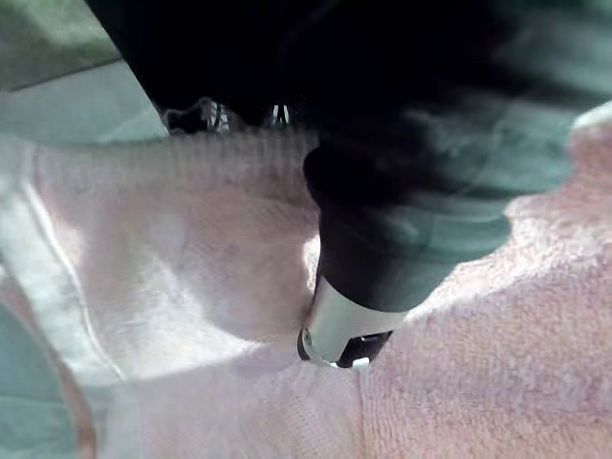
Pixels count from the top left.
is the surface at 246,309 nearer to camera compared to the surface at 359,299
Answer yes or no.
No
Tell me the distance from the viewpoint to the surface at 306,286.
0.11 m
Can you tell how far the surface at 68,243 is from the camera?
0.10 m
